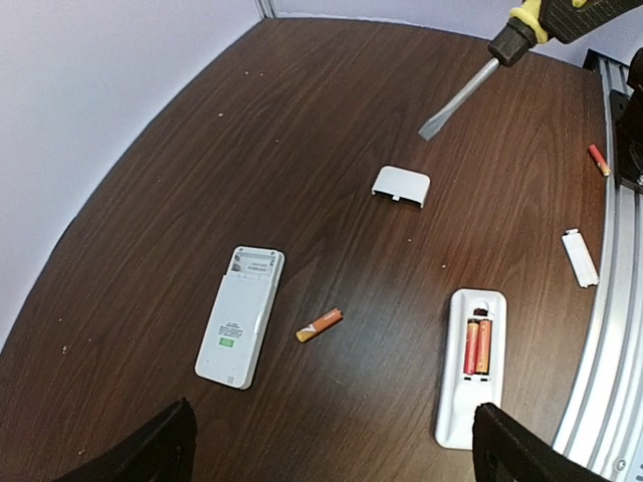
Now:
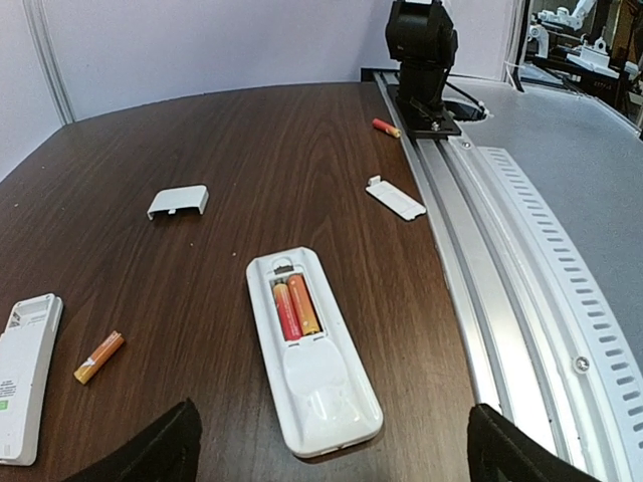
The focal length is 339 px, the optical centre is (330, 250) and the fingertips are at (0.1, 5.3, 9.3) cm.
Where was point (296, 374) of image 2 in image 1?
[461, 399]
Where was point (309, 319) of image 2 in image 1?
[484, 362]
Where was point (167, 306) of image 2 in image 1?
[381, 296]
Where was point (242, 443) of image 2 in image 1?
[408, 421]
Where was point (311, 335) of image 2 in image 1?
[480, 375]
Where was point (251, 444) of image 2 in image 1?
[414, 423]
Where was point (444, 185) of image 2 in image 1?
[623, 256]
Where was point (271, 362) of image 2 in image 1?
[448, 381]
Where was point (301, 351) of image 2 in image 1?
[470, 385]
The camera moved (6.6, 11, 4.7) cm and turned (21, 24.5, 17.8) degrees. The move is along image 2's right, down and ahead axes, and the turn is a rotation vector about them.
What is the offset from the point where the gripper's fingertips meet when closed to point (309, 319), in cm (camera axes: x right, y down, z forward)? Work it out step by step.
In image 1: (484, 362)
Lens distortion: noticeable, but triangulation still works here
With the camera's turn undone = (484, 362) rotated by (-21, -24.5, -17.8) degrees = (390, 462)
Parallax in y = 462 - 319 = 143 px
Pixels from centre = 462 - 250 = 212 px
Depth = (focal length · move down - pixels from centre · move ahead) / parallax = (339 · 11 - 212 · 4.7) / 143 = (3729 - 996.4) / 143 = 2732.6 / 143 = 19.1 cm
Right of the camera = (x - centre x) · depth / focal length = (309 - 330) · 19.1 / 339 = -1.2 cm
Down from the camera = (y - centre y) · depth / focal length = (319 - 250) · 19.1 / 339 = 3.9 cm
Offset = (right, down, depth) - fingertips = (-1.2, 3.9, 19.1) - (0.1, 5.3, 9.3) = (-1.3, -1.4, 9.8) cm
Would the fingertips close on that exact spot? no
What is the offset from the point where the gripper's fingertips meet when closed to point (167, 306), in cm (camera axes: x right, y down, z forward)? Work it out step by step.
In image 1: (381, 296)
Lens distortion: noticeable, but triangulation still works here
With the camera's turn undone = (381, 296) rotated by (-21, -24.5, -17.8) degrees = (267, 441)
Parallax in y = 441 - 306 = 135 px
Pixels from centre = 441 - 250 = 191 px
Depth = (focal length · move down - pixels from centre · move ahead) / parallax = (339 · 11 - 191 · 4.7) / 135 = (3729 - 897.7) / 135 = 2831.3 / 135 = 21.0 cm
Right of the camera ≈ -11.1 cm
Down from the camera ≈ 3.8 cm
Offset = (right, down, depth) - fingertips = (-11.1, 3.8, 21.0) - (0.1, 5.3, 9.3) = (-11.2, -1.5, 11.7) cm
Would the fingertips close on that exact spot? no
